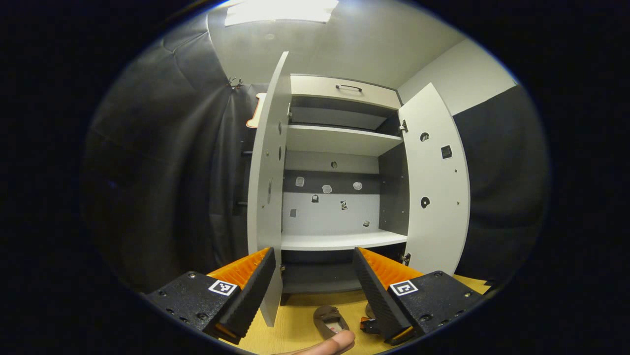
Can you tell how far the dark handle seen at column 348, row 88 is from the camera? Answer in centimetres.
Approximately 58.4 centimetres.

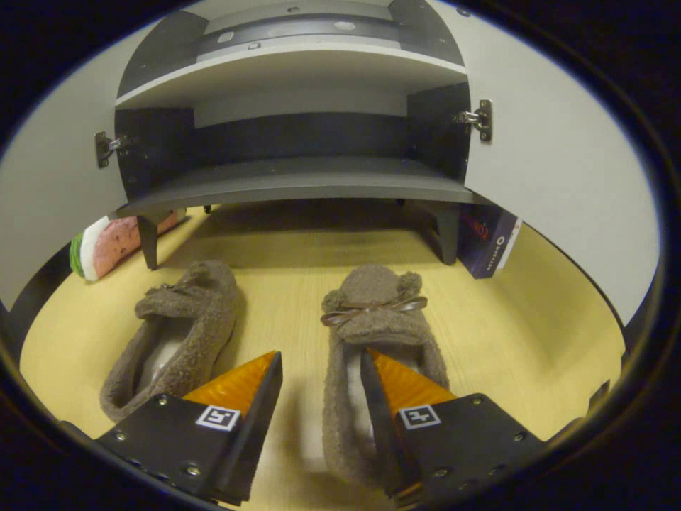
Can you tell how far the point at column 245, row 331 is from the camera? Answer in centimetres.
Approximately 19.5 centimetres.

